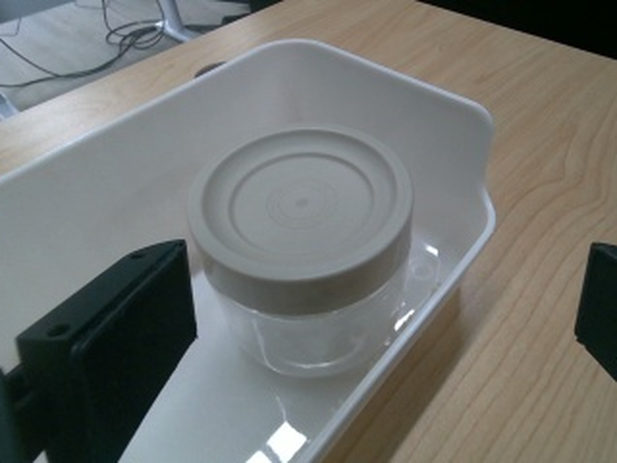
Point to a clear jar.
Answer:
(311, 313)

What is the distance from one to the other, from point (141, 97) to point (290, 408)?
0.306m

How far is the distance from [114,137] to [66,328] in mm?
139

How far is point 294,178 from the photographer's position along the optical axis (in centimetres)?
16.0

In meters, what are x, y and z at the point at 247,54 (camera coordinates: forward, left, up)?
(0.213, 0.030, 0.088)

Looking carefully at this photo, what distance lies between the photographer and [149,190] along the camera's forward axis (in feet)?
0.676

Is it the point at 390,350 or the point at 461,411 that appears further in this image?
the point at 461,411

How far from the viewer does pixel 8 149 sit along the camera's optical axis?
0.342 meters

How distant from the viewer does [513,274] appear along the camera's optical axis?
0.722 feet

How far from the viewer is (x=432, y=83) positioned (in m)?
0.357

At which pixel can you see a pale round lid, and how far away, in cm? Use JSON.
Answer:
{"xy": [299, 207], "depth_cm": 15.0}

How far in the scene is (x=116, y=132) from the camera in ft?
0.604

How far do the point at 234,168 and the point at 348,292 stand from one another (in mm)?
67

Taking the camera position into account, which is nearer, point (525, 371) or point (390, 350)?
point (390, 350)

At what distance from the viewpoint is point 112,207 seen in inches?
7.74

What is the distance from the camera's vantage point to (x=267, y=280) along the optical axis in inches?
4.89

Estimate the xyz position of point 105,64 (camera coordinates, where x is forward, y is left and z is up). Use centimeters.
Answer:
(172.3, 79.5, 65.7)

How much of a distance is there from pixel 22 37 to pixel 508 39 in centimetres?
219.1

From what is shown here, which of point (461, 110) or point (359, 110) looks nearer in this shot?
point (461, 110)
